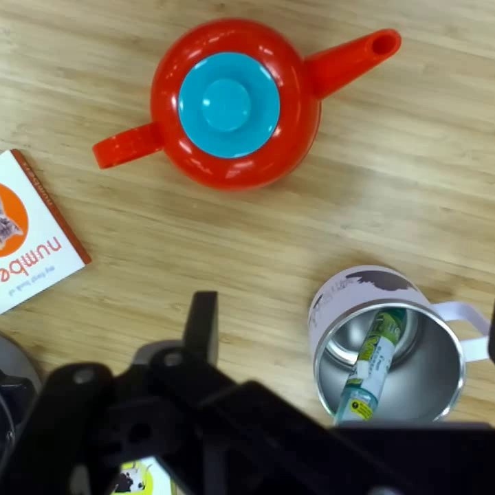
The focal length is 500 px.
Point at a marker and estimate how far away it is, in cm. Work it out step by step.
Pixel: (369, 364)
Opposite edges: (356, 362), (388, 373)
Apparent size = sqrt((388 - 356)**2 + (373 - 362)**2) = 34 px
Actual size ~ 2.2 cm
Depth = focal length * actual size / apparent size = 500 * 2.2 / 34 = 32.4 cm
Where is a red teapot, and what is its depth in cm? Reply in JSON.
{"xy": [297, 130], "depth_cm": 29.2}
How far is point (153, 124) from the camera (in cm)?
29.2
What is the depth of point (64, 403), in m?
0.098
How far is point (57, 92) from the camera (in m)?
0.368
